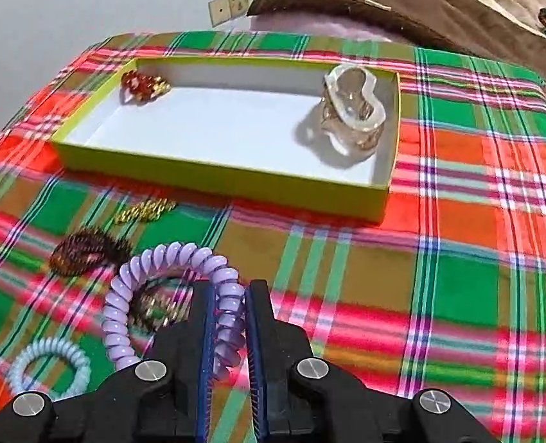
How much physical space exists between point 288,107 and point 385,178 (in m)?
0.13

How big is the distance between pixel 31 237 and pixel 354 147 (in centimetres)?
26.0

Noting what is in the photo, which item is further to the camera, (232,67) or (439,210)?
(232,67)

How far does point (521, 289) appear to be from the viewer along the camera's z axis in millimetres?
211

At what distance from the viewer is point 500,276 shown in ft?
0.72

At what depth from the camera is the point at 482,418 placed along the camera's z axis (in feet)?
0.55

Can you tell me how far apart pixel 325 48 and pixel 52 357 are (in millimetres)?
407

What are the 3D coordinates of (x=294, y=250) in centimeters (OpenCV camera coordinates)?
(1.4, 1.8, 24.9)

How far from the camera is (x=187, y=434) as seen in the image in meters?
0.06

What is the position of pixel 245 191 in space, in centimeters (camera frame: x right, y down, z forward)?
(-1.9, -2.1, 26.9)

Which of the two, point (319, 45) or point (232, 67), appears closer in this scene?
point (232, 67)

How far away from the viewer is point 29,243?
26.7cm

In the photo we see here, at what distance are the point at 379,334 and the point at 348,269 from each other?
46mm

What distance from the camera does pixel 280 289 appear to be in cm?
23.2

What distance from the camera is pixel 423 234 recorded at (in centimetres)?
24.6

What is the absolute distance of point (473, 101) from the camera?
1.120ft

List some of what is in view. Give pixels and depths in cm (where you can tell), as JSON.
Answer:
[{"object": "lilac spiral hair tie", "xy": [165, 270]}, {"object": "plaid cloth", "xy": [486, 277], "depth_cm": 22.1}, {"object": "yellow-green tray", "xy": [216, 174], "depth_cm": 26.3}, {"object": "pearly clip", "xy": [351, 116], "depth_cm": 28.3}]

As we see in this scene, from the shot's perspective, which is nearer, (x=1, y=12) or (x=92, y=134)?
(x=92, y=134)
